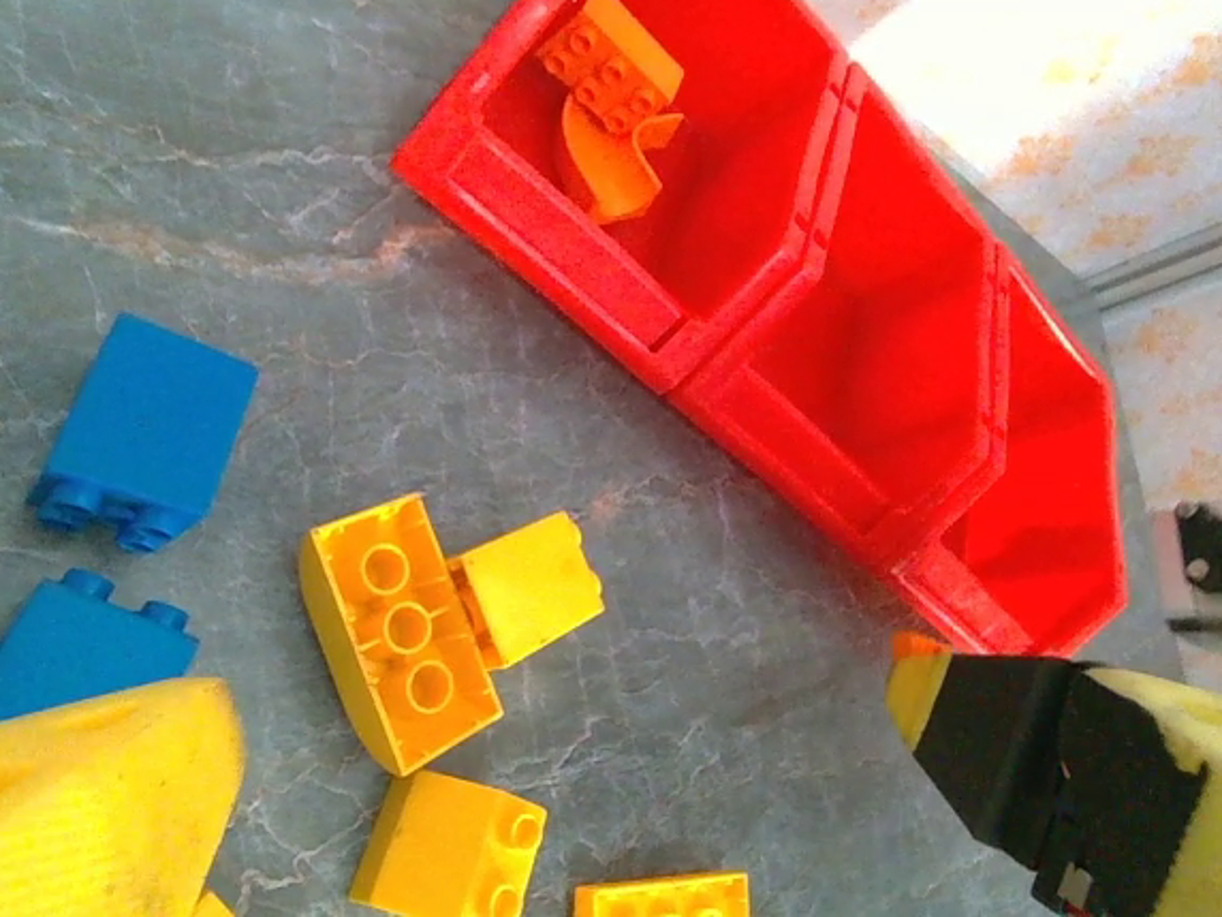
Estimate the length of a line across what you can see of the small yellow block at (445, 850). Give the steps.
Real size ≈ 4.0 cm
Opposite edges: (373, 831), (528, 873)
Apparent size = √((528 − 373)² + (873 − 831)²) = 161 px
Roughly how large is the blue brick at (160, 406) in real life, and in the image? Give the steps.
Real size ≈ 4.4 cm
Opposite edges: (110, 522), (190, 340)
Apparent size = √((190 − 110)² + (522 − 340)²) = 199 px
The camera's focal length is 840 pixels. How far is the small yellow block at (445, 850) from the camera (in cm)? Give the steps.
Distance = focal length × real size ÷ apparent size = 840 × 4.0 ÷ 161 = 20.9 cm
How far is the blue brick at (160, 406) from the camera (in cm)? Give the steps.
Distance = focal length × real size ÷ apparent size = 840 × 4.4 ÷ 199 = 18.6 cm
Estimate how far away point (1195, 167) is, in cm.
67.0
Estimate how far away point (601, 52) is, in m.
0.313
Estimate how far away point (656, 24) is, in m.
0.369
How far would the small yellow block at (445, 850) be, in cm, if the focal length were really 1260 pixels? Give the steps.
Distance = focal length × real size ÷ apparent size = 1260 × 4.0 ÷ 161 = 31.3 cm
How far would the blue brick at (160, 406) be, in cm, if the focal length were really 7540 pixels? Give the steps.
Distance = focal length × real size ÷ apparent size = 7540 × 4.4 ÷ 199 = 166.7 cm
